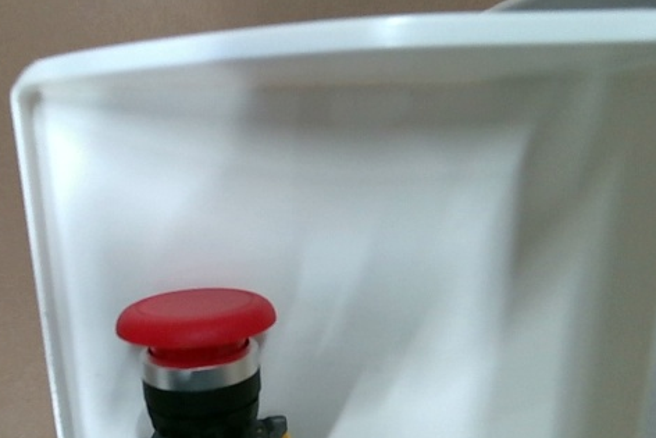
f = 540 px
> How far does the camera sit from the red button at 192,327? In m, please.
The depth is 0.130 meters.
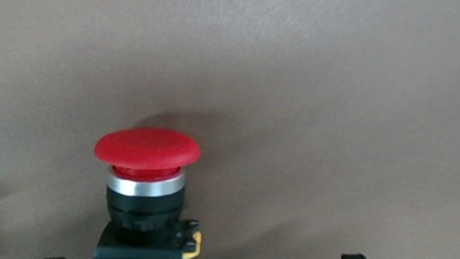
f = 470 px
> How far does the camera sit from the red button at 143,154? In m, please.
The depth is 0.178 meters.
